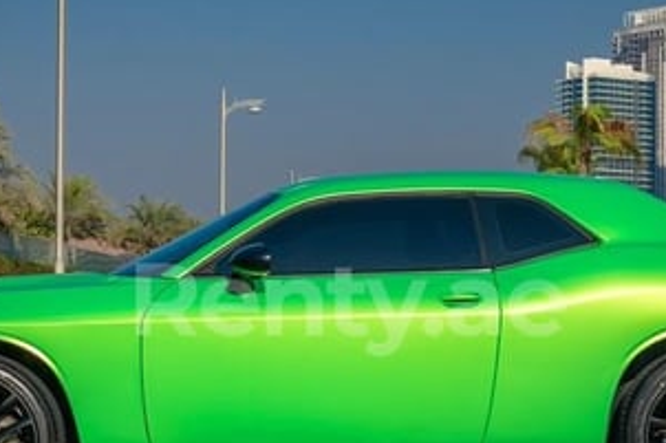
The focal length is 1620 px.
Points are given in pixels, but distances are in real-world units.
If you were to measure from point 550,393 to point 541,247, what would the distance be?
0.71 meters

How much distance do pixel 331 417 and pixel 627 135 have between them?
69666mm

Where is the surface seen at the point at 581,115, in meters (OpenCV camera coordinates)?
(11.54, -4.91, 75.41)

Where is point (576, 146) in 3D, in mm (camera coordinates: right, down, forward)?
(11341, -3479, 75412)

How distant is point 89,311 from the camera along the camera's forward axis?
7.23m

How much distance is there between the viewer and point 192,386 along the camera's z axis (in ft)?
23.3

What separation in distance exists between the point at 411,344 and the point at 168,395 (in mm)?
1095

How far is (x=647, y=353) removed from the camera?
742cm

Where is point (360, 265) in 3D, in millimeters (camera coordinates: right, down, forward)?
(126, 202, 7392)

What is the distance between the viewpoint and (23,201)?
201 feet

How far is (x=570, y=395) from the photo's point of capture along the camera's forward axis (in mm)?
7283

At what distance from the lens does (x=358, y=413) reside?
23.5 ft

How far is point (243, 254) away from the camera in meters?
7.15

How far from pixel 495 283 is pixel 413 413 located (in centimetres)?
70

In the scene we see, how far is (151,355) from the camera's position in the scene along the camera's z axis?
7.14 metres

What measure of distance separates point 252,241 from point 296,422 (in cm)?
88

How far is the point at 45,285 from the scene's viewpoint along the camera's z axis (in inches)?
294

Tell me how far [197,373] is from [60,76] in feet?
109
